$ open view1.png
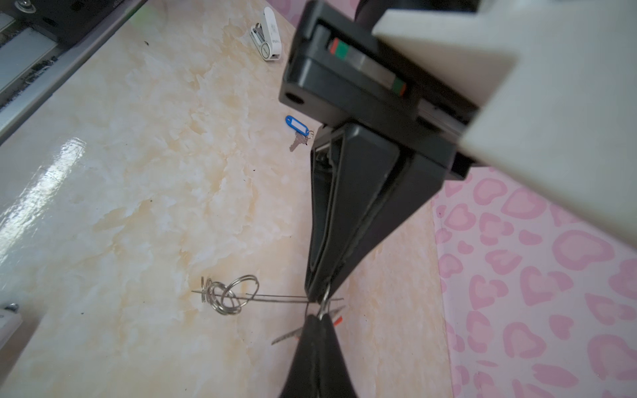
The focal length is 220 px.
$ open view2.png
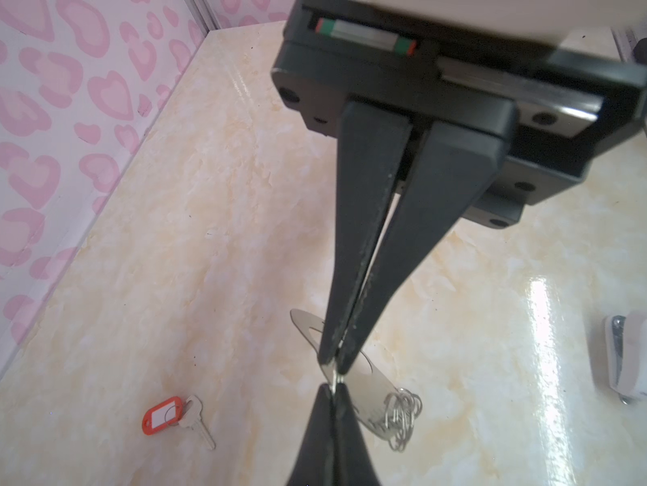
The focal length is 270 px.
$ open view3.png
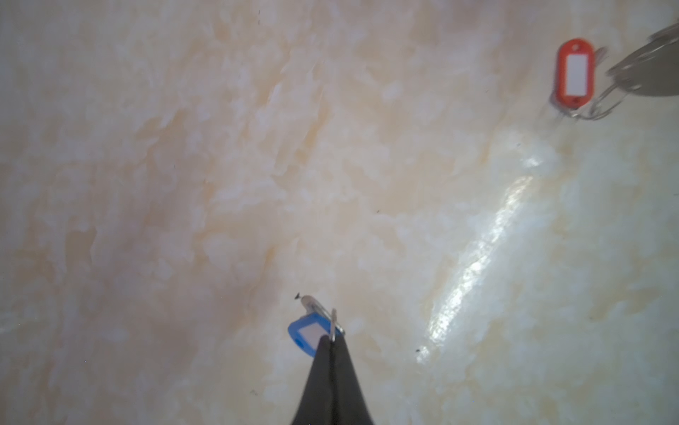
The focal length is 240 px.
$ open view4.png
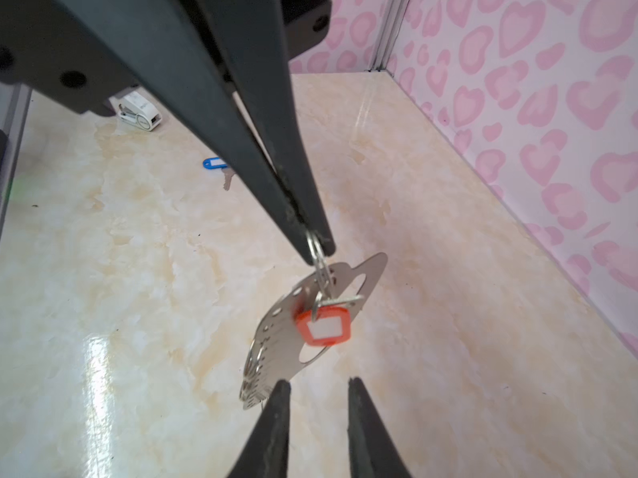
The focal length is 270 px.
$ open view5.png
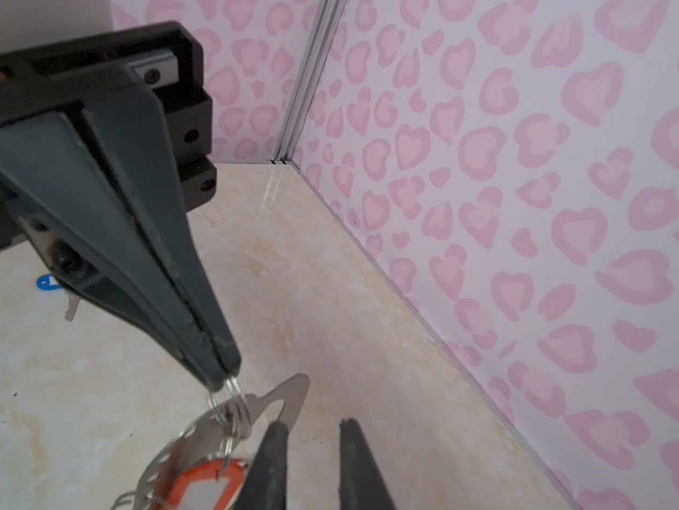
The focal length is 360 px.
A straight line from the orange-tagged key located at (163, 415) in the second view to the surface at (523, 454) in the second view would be 13 in long.
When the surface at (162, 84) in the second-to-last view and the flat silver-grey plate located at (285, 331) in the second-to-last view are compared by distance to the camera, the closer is the surface at (162, 84) in the second-to-last view.
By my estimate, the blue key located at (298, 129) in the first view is 16 in from the camera.
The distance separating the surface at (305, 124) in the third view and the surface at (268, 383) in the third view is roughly 8 in.
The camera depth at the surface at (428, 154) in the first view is 3 in.
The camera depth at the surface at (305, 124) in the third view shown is 8 in.
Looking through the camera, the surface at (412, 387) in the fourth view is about 11 in away.
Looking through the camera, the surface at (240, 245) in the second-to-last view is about 14 in away.
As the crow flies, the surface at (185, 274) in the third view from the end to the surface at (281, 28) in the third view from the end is 8 in.
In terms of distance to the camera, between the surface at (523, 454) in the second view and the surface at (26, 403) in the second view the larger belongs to the surface at (26, 403) in the second view.
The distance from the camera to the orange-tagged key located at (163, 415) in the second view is 11 in.
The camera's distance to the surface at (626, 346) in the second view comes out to 8 in.
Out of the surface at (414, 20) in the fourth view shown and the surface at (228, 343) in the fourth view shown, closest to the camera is the surface at (228, 343) in the fourth view shown.
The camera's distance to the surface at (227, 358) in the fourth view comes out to 11 in.
